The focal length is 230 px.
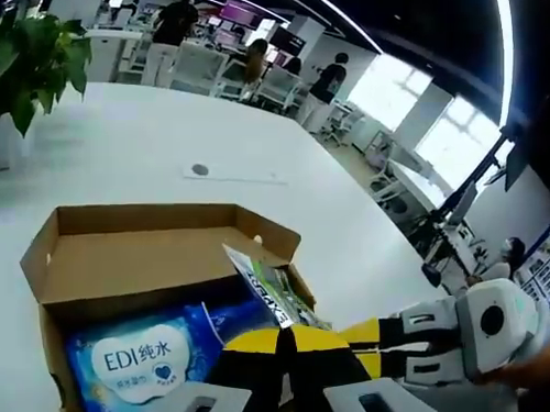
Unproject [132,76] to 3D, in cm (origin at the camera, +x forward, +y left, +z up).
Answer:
(234.2, 193.3, 178.3)

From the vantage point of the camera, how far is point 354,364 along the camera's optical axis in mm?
62

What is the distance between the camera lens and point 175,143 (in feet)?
1.77

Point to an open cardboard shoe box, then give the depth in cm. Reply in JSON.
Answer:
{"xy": [136, 259], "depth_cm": 22.6}

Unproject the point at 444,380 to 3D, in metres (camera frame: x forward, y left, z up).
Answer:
(0.102, -0.129, -0.131)

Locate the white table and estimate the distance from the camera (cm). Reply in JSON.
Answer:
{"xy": [147, 137], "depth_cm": 50.0}

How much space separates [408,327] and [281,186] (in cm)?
50.0

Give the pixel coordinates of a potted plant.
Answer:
[21,66]

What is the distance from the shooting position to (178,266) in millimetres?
236

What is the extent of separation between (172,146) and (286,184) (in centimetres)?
31.9

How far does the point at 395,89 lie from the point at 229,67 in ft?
14.10

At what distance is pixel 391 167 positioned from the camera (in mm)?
2250

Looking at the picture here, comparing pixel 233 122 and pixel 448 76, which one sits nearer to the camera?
pixel 233 122

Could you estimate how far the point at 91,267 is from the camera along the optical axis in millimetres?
182

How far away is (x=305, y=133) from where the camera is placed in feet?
3.76

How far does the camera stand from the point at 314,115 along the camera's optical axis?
3.63 metres

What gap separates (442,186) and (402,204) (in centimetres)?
237.2

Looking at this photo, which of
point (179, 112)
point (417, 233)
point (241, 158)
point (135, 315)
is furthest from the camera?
point (417, 233)

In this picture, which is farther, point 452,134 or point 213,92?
point 452,134

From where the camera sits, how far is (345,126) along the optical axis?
469.6 cm
